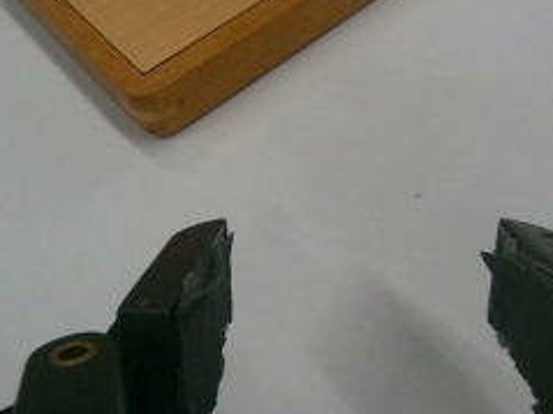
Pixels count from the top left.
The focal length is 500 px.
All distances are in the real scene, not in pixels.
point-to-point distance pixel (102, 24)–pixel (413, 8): 11.4 cm
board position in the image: (211, 21)
